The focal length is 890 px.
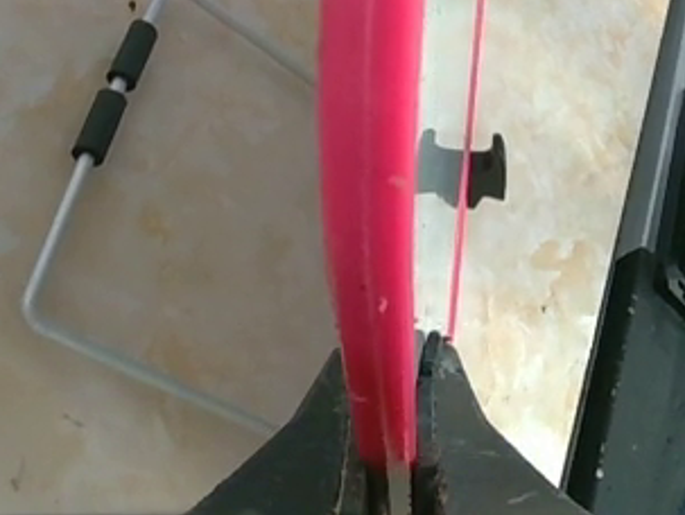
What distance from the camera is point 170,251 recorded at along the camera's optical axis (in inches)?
11.86

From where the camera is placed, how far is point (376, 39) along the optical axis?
71 mm

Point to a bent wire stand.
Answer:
(100, 125)

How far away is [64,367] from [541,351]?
225 millimetres

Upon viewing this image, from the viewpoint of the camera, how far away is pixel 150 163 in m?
0.31

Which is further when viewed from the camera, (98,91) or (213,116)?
(213,116)

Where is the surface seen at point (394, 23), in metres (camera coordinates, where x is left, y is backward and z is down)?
(-0.004, -0.070, -0.019)

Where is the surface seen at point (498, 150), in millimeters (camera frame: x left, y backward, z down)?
(-69, -389, -48)

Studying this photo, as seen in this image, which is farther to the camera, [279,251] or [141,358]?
[279,251]

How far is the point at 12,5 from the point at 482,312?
0.22m

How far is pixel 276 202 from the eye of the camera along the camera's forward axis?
33.8 centimetres

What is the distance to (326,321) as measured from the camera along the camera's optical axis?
1.091 feet

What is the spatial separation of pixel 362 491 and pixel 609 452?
1.151 feet

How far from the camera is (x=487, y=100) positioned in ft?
1.48

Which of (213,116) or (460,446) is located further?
(213,116)

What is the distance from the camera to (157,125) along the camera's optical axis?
316mm

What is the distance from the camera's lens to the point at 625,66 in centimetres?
56.6

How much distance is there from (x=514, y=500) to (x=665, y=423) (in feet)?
1.29
